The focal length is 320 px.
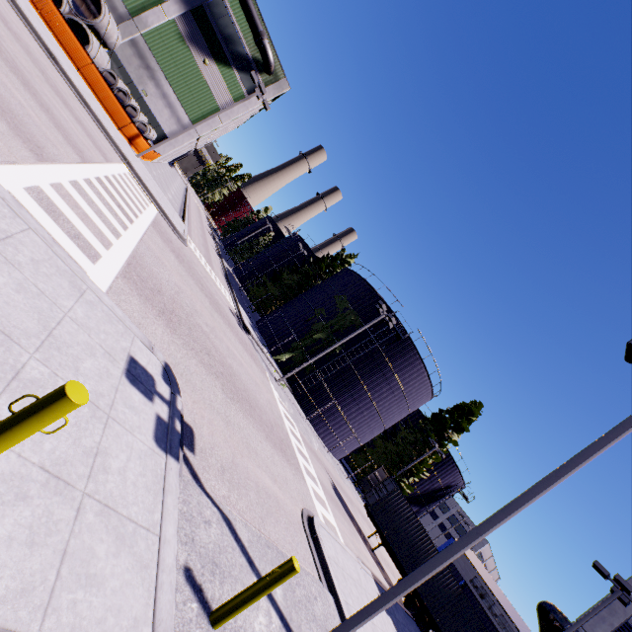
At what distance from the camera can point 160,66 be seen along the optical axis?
2698 centimetres

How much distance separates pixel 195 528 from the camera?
5.12 meters

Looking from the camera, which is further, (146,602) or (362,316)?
(362,316)

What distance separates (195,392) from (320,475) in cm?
1374

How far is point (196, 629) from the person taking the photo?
4008 mm

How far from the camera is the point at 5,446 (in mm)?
2346

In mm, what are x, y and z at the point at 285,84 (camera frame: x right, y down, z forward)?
(-2898, -22282, 30406)

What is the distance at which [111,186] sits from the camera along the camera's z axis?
1255 centimetres

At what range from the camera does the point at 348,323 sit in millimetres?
30375

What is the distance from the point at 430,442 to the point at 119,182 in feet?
124

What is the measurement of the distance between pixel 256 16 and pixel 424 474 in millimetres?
51283

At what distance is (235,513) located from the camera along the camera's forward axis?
6926 millimetres

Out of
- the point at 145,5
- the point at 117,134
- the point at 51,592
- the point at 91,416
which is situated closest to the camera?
the point at 51,592

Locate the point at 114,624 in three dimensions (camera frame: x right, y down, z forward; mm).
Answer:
(-1900, 2903, 2973)

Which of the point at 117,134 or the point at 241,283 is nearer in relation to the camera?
the point at 117,134

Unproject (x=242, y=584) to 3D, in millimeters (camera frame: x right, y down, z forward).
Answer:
(-1273, 4640, 5469)

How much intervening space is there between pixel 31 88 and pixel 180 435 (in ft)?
41.1

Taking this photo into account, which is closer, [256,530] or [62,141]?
[256,530]

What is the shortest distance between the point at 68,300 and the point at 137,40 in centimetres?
3218

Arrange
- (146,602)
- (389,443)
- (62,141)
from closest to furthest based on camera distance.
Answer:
(146,602) < (62,141) < (389,443)

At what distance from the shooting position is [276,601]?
20.2ft

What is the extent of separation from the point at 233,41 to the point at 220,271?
67.2 feet

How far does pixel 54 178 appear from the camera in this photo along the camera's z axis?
26.5ft
